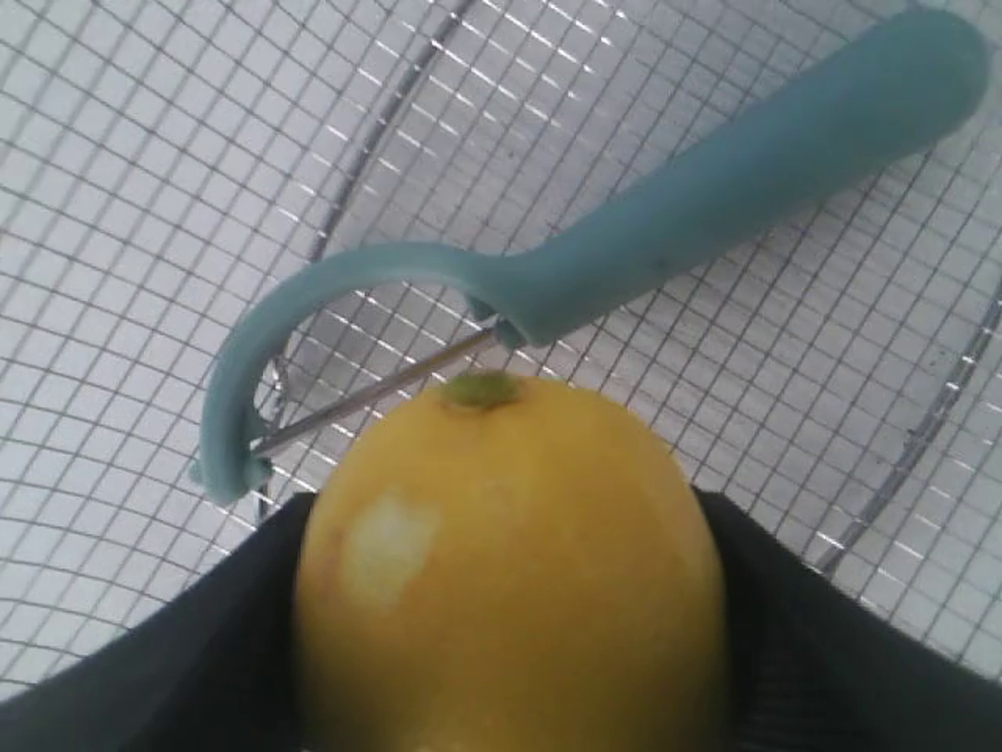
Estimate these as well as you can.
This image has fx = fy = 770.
Give your best guess for how wide the peeler handle at (902, 85) is.
a: 9.6 cm
b: 4.5 cm
c: 20.5 cm
d: 2.1 cm
d
I'd like the real length of the peeler handle at (902, 85), please.
a: 10.4 cm
b: 16.0 cm
c: 24.6 cm
a
the depth at the peeler handle at (902, 85)?
a: 14.5 cm
b: 25.6 cm
a
